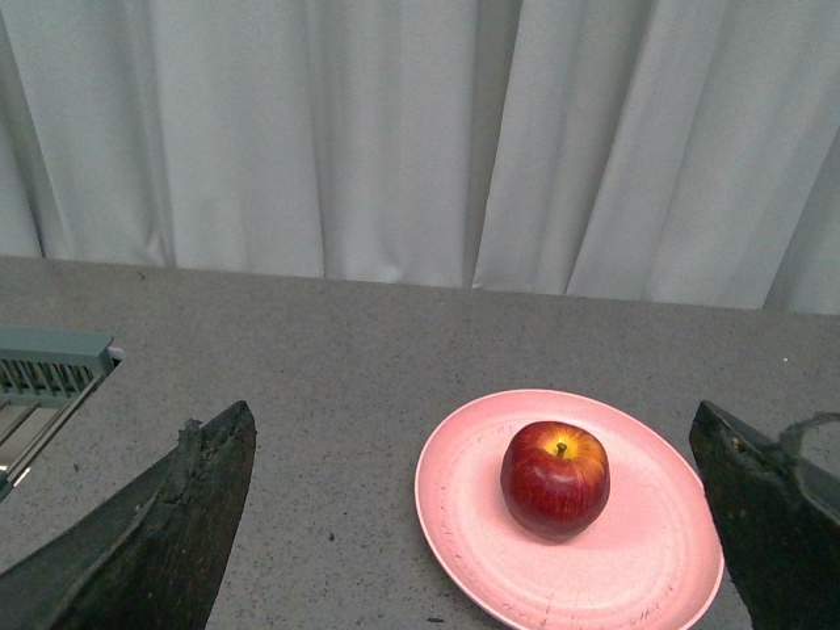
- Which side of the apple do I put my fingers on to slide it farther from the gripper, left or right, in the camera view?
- Left.
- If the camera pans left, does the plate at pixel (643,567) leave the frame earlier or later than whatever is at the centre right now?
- Earlier.
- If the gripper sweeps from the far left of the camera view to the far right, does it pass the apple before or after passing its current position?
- After.
